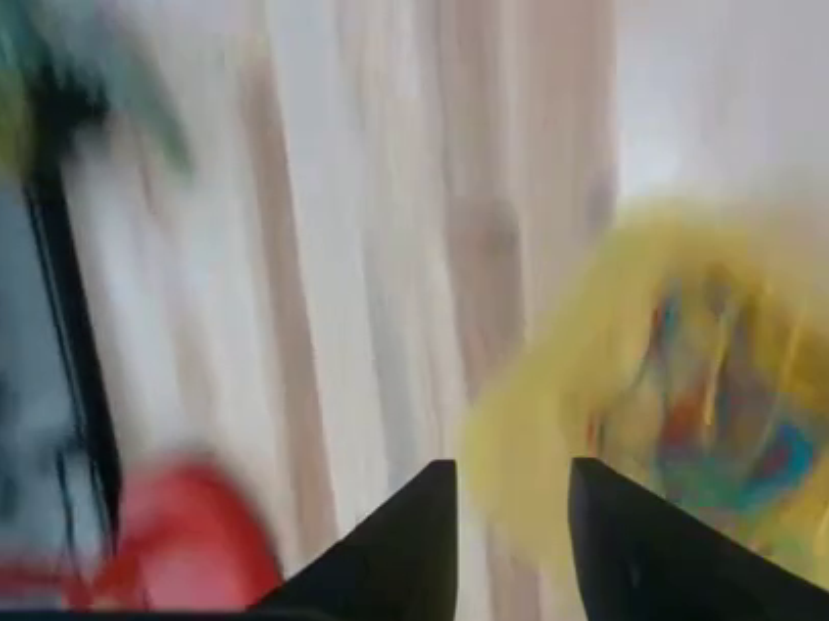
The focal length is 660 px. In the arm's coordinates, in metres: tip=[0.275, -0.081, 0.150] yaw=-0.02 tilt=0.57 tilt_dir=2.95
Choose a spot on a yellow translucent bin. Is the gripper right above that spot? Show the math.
Yellow translucent bin: pixel (695, 376)
Where the gripper would land: (722, 330)
Offset right in the image ≈ -0.009 m
Offset up in the image ≈ -0.019 m
Image right, in the arm's axes = (cos(yaw), sin(yaw)) = (cos(-0.02), sin(-0.02)) = (1.000, -0.020)
Image up, in the arm's axes = (-sin(yaw), cos(yaw)) = (0.020, 1.000)
Move = offset right × image right + offset up × image up = -0.009 × (1.000, -0.020) + (-0.019) × (0.020, 1.000) = (-0.009, -0.019) m
Target = tip + move = (0.275, -0.081) + (-0.009, -0.019) = (0.266, -0.100) m
Length of the move = √((-0.009)² + (-0.019)²) = 0.021 m
Lined up (within 0.02 m)? 0.021 ≥ 0.02, so no
